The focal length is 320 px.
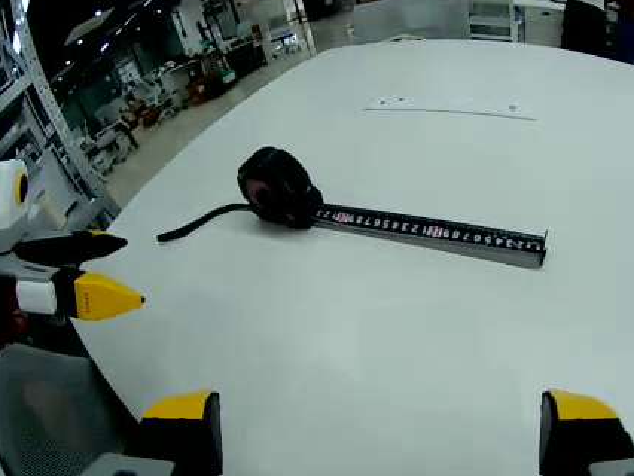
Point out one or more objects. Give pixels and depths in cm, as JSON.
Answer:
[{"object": "blade", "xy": [430, 237], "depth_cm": 27.5}]

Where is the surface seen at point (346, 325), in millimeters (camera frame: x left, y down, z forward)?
(-23, 72, 255)

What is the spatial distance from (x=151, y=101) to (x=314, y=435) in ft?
18.883

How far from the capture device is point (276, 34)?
499.1 centimetres

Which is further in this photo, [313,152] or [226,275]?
[313,152]

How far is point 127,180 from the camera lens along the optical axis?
320.0 cm

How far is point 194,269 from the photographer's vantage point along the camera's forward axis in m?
0.374

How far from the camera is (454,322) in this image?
0.222 metres

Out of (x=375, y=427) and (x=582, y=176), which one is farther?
(x=582, y=176)

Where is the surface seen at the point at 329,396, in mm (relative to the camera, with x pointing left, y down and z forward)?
(-5, 119, 216)

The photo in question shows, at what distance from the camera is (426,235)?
278 millimetres

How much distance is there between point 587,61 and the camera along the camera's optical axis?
1.752 ft

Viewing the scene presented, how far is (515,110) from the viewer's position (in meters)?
0.409

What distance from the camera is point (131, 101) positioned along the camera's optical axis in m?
4.505

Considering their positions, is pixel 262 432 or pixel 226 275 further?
pixel 226 275

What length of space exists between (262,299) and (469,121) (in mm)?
389

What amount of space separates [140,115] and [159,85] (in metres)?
0.596

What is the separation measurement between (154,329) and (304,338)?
0.199m
